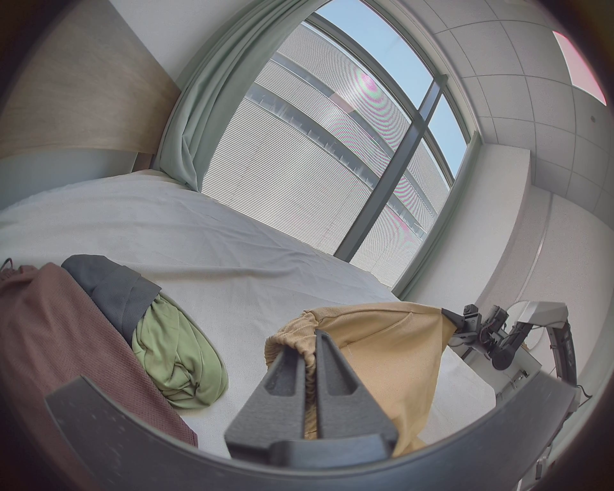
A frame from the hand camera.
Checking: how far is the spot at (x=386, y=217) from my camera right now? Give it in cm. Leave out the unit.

145.4

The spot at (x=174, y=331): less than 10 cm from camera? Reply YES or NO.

NO

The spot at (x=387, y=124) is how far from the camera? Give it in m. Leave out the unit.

1.186

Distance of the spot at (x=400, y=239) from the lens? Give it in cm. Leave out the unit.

163.3

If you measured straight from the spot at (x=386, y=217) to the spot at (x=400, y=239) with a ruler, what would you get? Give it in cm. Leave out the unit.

37.6

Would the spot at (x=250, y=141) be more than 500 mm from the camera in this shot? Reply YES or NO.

YES

